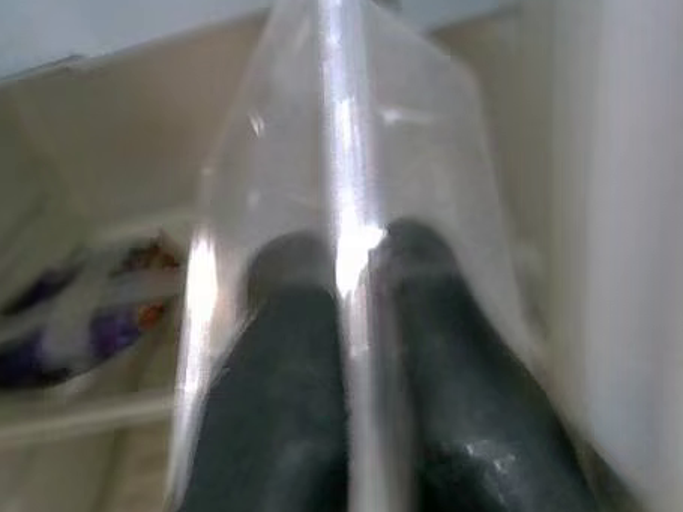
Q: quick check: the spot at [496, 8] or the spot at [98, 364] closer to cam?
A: The spot at [496, 8] is the nearer one.
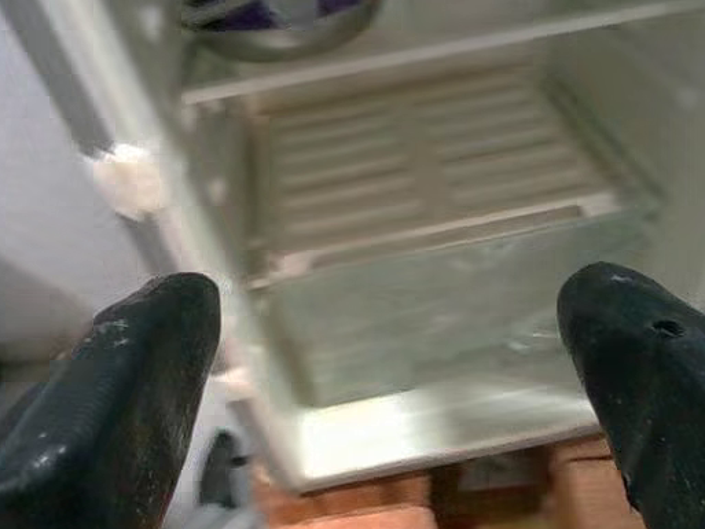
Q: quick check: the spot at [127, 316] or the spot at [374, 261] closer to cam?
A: The spot at [127, 316] is the nearer one.
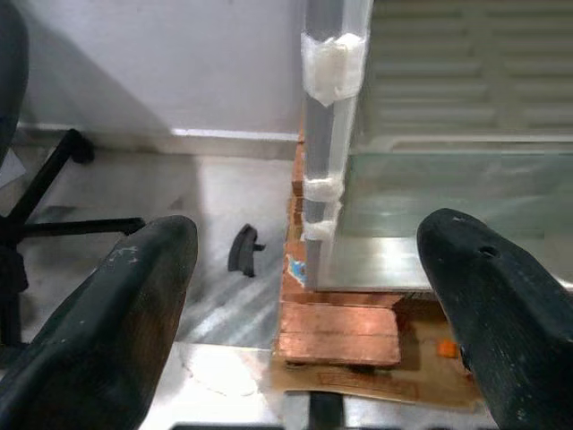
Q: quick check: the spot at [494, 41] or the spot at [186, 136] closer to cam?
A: The spot at [494, 41] is the nearer one.
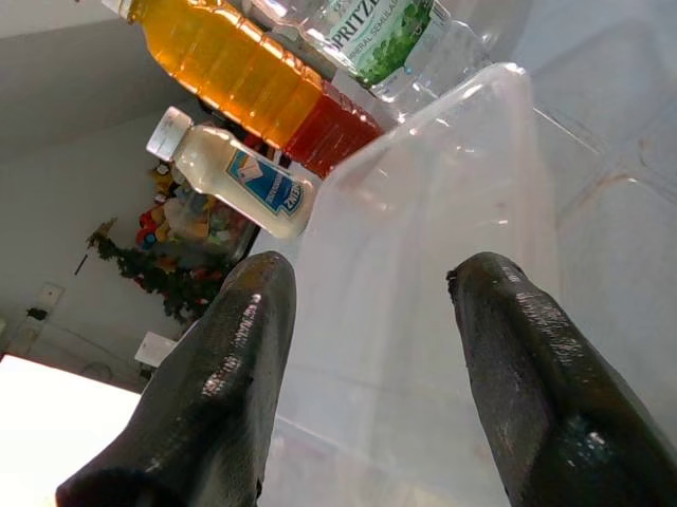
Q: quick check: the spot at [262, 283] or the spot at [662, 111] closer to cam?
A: The spot at [262, 283] is the nearer one.
